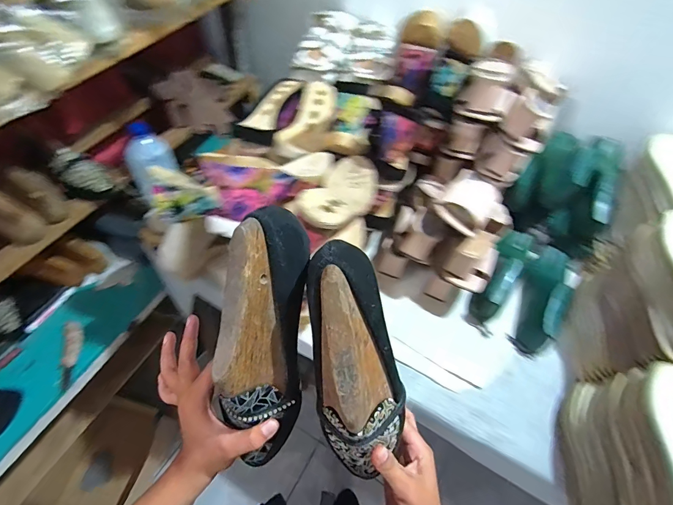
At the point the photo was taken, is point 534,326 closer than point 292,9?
Yes

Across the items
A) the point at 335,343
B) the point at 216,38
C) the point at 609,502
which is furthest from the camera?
the point at 216,38

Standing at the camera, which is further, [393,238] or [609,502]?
[393,238]

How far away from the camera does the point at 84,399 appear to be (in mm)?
1013

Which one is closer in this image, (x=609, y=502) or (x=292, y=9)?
(x=609, y=502)

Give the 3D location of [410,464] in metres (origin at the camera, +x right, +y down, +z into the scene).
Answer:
(0.076, 0.217, 0.363)

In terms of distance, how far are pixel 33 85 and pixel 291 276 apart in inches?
21.69

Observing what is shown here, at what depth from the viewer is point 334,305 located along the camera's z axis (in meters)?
0.265

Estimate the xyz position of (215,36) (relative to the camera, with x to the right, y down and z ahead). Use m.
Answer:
(-0.353, -0.626, 1.067)

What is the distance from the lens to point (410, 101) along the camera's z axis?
0.760m

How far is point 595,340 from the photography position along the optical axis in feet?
2.167

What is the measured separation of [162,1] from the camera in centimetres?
65.4

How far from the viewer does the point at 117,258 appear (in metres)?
0.882

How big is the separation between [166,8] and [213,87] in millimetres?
356

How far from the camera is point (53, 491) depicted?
1.062m

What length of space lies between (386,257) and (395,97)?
32.8cm

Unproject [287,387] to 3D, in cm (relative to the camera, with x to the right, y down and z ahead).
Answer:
(-4.4, 12.3, 32.2)

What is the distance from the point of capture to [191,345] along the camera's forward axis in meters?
0.354

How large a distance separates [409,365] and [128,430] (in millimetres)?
1081

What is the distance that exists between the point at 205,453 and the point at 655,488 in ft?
1.749

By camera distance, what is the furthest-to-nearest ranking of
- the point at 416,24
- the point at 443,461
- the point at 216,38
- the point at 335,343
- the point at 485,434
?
the point at 443,461
the point at 216,38
the point at 416,24
the point at 485,434
the point at 335,343

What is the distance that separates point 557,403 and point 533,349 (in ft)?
0.340

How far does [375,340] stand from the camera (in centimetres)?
31.1
